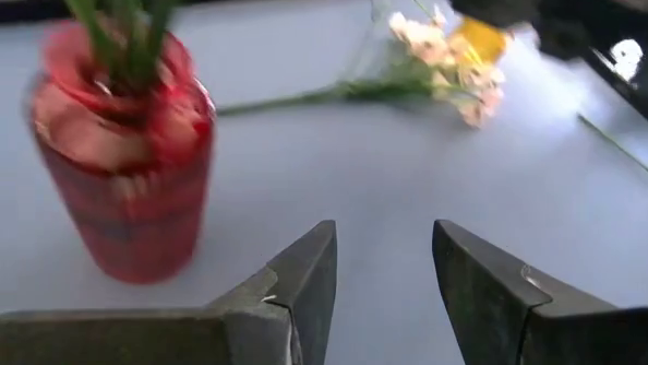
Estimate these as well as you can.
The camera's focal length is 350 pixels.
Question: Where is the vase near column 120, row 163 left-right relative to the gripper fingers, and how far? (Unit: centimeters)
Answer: 8.2 cm left

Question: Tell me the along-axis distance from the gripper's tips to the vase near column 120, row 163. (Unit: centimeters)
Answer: 0.7 cm

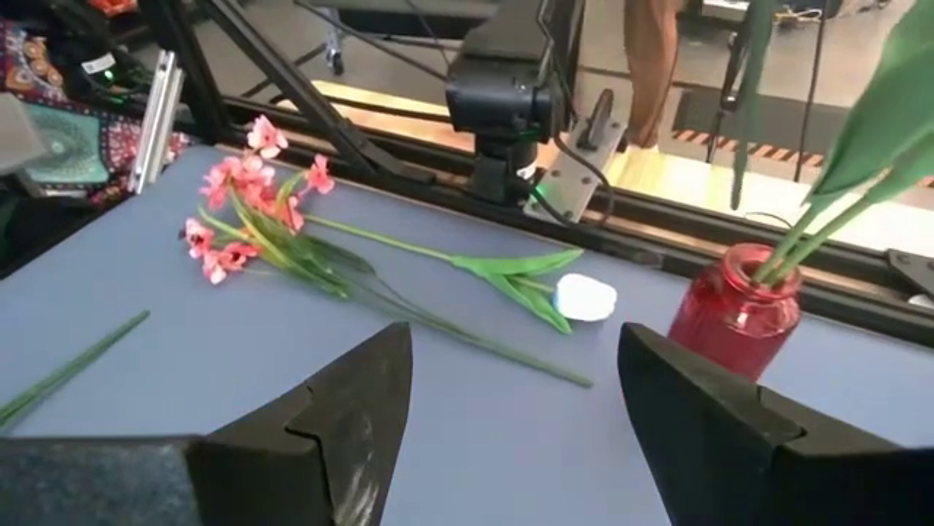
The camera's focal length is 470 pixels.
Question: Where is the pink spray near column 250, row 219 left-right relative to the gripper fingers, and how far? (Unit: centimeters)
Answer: 20.7 cm left

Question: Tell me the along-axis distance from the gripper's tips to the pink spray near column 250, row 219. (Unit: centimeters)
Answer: 29.9 cm

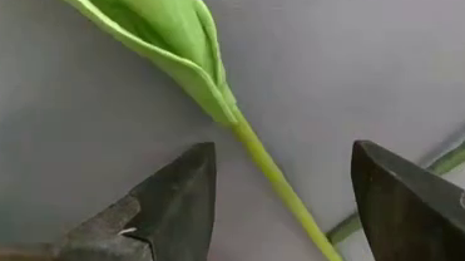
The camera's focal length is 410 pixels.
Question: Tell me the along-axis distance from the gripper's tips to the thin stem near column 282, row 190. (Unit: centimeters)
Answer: 0.7 cm

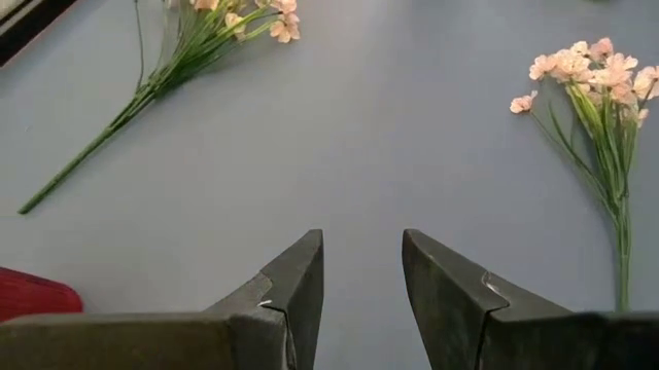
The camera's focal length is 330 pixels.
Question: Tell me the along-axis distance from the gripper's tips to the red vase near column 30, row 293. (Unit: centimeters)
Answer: 4.9 cm

